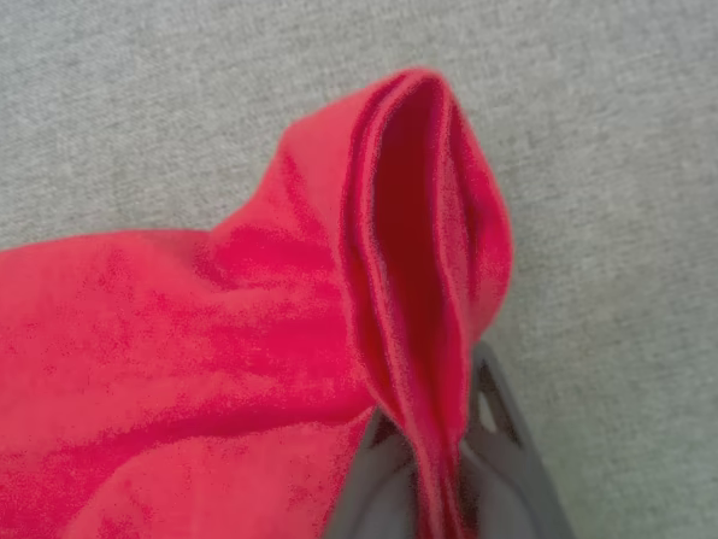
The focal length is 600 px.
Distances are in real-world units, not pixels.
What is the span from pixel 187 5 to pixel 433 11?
0.201ft

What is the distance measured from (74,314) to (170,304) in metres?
0.02

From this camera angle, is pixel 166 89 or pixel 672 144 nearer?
pixel 672 144

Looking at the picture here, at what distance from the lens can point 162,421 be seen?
126 mm

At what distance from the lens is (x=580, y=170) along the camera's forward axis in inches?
5.00

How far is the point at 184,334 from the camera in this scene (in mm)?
131

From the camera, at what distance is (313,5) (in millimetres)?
150

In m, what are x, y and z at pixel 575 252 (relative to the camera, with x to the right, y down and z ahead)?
(0.047, -0.004, 0.123)

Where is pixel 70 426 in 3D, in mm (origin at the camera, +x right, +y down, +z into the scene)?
(-61, 33, 130)

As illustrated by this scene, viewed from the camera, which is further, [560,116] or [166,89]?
[166,89]

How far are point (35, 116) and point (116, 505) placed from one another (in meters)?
0.10

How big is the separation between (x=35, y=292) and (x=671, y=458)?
0.14 m

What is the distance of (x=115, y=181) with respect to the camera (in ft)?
0.49

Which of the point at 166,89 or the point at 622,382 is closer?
the point at 622,382

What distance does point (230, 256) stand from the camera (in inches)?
5.16

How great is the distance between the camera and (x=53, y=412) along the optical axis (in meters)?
0.13

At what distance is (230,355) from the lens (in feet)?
0.42
